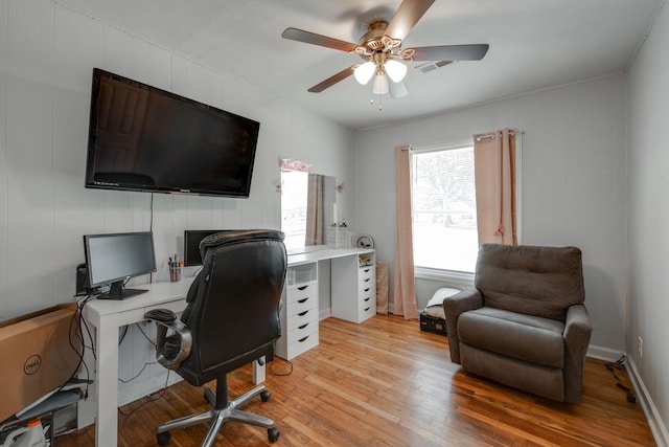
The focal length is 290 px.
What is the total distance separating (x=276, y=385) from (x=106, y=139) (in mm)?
1990

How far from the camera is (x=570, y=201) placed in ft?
8.99

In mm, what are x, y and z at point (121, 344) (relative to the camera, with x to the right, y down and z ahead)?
(-1450, 827, 2002)

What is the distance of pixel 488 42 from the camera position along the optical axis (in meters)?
2.09

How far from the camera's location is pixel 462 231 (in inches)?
134

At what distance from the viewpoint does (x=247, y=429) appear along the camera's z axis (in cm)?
176

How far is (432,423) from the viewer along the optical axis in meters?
1.79

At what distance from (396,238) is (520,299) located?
1.56 meters

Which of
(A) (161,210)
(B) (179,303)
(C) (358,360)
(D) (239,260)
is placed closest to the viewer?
(D) (239,260)

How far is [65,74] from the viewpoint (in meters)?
1.76

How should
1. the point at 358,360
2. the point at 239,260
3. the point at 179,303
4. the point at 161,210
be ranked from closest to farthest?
the point at 239,260 < the point at 179,303 < the point at 161,210 < the point at 358,360

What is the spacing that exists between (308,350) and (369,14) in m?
2.70

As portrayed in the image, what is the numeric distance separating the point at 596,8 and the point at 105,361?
3.36m

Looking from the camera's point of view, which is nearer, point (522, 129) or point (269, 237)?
point (269, 237)

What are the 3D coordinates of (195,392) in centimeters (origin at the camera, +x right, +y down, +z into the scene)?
(-102, 123, 215)

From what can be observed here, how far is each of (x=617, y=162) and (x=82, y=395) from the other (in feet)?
13.9

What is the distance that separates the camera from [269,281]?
61.5 inches

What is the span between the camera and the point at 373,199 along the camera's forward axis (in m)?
4.03

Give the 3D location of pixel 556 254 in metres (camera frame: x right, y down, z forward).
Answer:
(1.84, 0.26, 2.43)

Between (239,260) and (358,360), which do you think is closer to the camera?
(239,260)

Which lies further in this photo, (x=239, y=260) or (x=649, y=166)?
(x=649, y=166)

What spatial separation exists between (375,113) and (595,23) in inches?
79.1

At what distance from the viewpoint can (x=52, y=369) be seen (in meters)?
1.49
